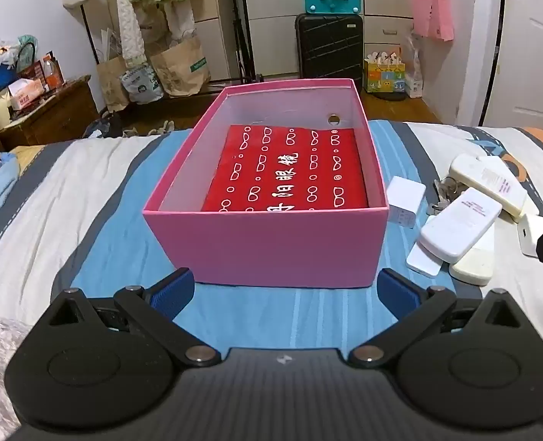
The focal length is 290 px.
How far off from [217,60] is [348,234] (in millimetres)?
1721

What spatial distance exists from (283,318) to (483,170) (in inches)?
12.97

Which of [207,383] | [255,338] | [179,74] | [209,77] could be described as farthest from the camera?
[209,77]

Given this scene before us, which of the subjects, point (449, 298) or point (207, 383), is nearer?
point (207, 383)

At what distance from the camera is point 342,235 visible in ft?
0.698

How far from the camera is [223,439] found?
0.128ft

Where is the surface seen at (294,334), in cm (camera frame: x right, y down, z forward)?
(2.1, 10.8, 25.5)

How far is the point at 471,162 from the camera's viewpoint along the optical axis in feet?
1.076

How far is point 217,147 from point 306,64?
47.74 inches

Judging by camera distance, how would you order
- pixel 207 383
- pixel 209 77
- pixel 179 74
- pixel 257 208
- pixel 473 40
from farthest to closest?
pixel 209 77
pixel 179 74
pixel 473 40
pixel 257 208
pixel 207 383

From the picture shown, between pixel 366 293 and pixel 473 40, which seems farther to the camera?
pixel 473 40

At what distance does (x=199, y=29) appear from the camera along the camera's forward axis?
141.4cm

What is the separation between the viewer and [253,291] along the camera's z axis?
291 millimetres

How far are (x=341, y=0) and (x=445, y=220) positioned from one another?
137.9 centimetres

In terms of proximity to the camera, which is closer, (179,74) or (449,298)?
(449,298)

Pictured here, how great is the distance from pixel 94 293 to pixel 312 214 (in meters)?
0.289

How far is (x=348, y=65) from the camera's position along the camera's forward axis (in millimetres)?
1348

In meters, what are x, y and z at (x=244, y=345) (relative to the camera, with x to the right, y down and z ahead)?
(-0.026, 0.118, 0.251)

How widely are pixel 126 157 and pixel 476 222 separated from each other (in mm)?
604

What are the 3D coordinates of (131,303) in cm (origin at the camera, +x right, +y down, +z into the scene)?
(-4.6, 2.7, 8.3)

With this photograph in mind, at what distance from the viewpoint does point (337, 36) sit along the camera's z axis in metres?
1.223

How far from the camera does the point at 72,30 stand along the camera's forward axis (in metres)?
1.069

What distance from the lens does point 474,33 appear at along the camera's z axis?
31.47 inches
